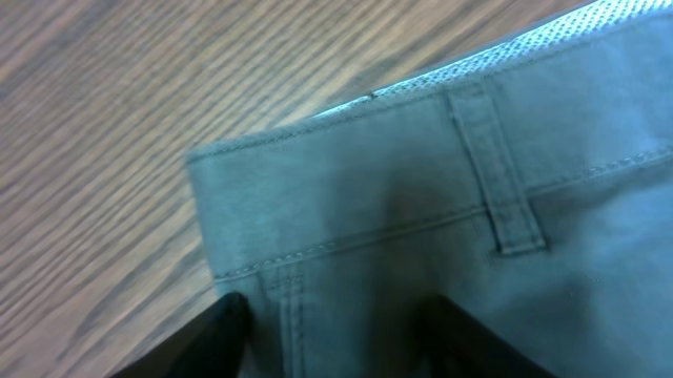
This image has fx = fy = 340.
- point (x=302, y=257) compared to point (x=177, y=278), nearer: point (x=302, y=257)
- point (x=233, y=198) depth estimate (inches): 4
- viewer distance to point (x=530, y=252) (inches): 3
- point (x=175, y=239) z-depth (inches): 5
